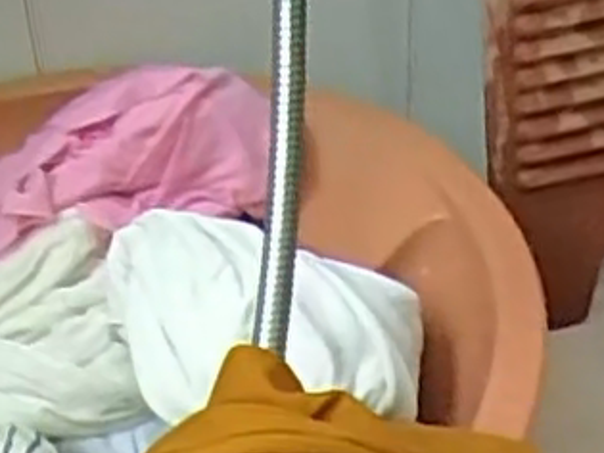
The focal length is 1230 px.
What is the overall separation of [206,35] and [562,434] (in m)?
0.416

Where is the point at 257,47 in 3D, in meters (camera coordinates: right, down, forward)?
(-0.034, -0.135, 0.936)

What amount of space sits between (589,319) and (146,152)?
32.1cm

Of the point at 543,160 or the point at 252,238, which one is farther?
the point at 543,160

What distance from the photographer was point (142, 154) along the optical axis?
0.662 meters

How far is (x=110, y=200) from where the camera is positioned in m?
0.644

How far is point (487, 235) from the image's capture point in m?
0.664

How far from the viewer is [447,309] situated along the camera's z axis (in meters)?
0.641

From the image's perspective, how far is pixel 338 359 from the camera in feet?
1.802

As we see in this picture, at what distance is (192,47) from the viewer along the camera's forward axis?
3.051 ft

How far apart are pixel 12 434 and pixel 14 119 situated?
29.8 centimetres

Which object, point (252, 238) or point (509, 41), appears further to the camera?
point (509, 41)

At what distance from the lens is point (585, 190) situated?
0.766m

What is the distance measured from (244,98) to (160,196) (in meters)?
0.083

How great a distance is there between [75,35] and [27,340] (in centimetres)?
36.4

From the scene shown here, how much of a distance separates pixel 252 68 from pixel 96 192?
0.340 metres

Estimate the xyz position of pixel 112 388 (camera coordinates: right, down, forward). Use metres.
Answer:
(-0.092, 0.079, 0.588)

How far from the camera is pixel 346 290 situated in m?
0.566

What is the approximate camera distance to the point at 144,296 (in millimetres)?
546

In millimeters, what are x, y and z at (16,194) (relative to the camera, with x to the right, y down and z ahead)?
(-149, -17, 632)
